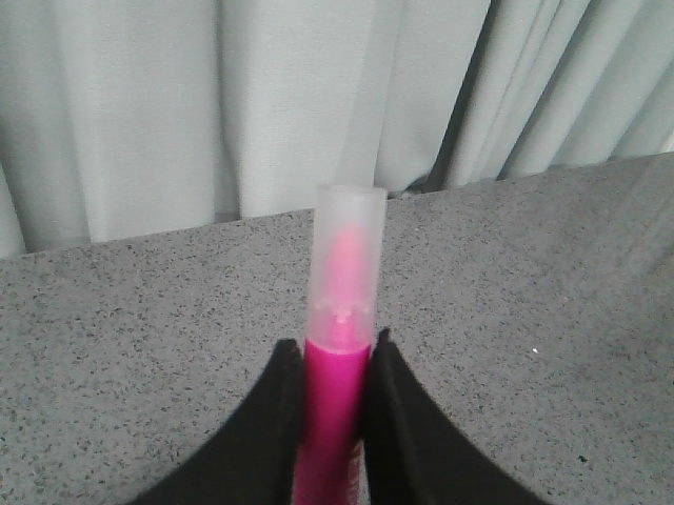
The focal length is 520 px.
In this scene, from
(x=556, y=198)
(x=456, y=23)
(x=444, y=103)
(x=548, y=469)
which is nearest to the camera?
(x=548, y=469)

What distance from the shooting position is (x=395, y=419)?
0.081m

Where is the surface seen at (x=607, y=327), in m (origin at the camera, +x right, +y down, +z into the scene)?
(0.221, 0.079, 0.429)

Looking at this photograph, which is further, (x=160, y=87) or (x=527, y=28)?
(x=527, y=28)

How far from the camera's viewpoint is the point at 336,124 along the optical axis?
39.4 centimetres

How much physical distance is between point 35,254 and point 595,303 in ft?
1.446

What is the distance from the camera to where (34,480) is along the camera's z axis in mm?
253

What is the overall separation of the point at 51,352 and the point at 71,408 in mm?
41

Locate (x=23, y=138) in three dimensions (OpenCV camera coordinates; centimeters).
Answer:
(-19.5, -5.8, 32.5)

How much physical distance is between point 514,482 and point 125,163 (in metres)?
0.329

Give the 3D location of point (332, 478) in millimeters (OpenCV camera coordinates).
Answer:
(-1, 49, 105)

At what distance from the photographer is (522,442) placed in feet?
1.083

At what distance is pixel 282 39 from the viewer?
343mm

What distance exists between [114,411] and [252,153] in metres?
0.205

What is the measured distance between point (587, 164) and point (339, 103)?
43.6cm

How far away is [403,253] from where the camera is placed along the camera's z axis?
445 mm

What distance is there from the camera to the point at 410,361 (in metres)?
0.359

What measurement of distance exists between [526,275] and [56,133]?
379 millimetres

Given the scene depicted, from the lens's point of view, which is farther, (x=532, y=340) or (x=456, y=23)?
(x=456, y=23)

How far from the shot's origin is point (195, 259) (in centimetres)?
38.5

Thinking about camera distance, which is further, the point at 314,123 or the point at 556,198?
the point at 556,198

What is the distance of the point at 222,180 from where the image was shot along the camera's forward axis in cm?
42.0

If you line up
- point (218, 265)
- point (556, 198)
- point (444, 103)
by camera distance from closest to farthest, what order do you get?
point (218, 265), point (444, 103), point (556, 198)
